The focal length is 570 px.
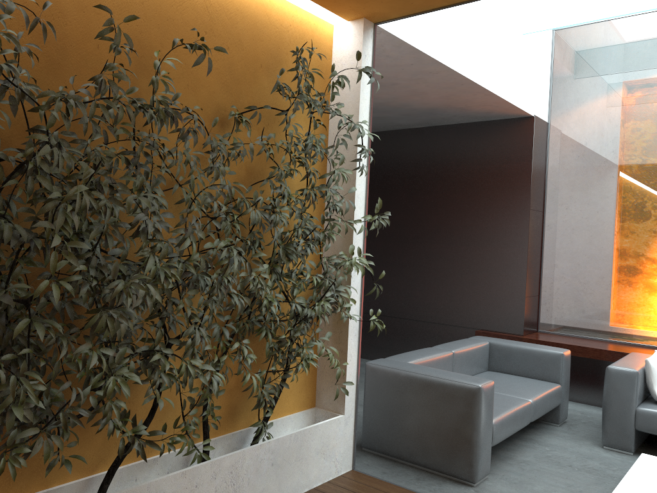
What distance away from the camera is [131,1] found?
2686 millimetres

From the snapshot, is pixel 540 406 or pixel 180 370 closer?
pixel 180 370

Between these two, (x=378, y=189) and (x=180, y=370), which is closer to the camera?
(x=180, y=370)

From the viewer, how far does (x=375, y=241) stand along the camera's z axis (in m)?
7.45

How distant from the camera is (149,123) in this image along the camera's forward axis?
8.65ft

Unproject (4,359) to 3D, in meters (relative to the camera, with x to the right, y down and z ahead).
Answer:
(-1.07, 0.37, 1.88)

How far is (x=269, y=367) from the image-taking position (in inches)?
129

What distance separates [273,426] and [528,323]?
3.79 metres

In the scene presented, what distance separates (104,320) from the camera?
2074mm

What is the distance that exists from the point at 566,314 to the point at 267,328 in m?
4.38

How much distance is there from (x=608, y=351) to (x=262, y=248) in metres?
4.06

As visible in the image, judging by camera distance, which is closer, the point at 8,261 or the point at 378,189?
the point at 8,261

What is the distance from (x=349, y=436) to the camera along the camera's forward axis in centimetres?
378

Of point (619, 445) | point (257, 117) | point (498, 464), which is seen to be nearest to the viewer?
point (257, 117)

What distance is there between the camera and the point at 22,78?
232 cm

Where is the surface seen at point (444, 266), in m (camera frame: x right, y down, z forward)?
(1.39, 0.23, 6.81)

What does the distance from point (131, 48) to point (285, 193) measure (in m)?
1.15

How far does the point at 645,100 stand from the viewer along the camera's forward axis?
594cm

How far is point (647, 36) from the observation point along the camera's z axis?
5.94 m

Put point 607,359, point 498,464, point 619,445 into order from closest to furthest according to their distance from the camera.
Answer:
point 498,464, point 619,445, point 607,359

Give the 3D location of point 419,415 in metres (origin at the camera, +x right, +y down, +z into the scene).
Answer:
(0.62, 1.15, 3.88)

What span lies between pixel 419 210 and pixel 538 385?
2.81 metres

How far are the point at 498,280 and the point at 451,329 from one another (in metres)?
0.83
